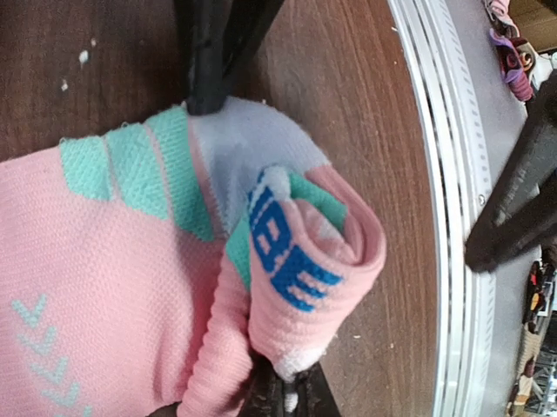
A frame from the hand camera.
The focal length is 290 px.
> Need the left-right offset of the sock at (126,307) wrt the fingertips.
41 mm to the left
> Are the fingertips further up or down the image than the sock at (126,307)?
down
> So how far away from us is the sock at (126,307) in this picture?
64 mm
